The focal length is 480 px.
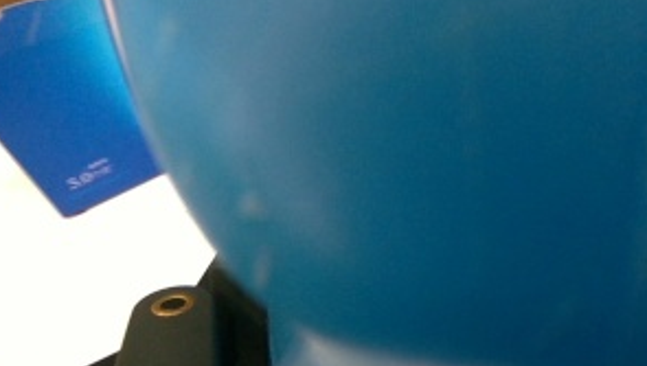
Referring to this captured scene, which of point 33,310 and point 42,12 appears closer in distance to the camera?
point 42,12

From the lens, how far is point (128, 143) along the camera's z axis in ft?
1.28

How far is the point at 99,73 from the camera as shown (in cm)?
34.5

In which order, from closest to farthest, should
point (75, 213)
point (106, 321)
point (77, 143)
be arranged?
point (106, 321) → point (77, 143) → point (75, 213)

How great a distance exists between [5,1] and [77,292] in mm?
217

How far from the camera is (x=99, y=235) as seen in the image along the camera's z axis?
15.36 inches

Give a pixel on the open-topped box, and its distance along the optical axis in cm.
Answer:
(40, 95), 33.4 cm

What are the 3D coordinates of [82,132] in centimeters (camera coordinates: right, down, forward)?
(-17.6, -3.7, 36.5)

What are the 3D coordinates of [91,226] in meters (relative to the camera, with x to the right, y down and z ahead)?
(-0.185, 0.035, 0.398)

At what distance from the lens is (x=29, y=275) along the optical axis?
37.3cm

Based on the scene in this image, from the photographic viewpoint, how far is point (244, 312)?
0.09 metres

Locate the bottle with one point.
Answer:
(470, 150)

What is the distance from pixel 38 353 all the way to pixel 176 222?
125 millimetres

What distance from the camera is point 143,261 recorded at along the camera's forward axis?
366 mm

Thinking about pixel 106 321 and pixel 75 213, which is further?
pixel 75 213

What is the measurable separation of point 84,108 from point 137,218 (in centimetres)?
9.4

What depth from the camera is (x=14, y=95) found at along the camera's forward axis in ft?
1.07

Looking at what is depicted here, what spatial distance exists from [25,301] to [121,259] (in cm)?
6.9

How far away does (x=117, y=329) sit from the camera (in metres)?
0.33
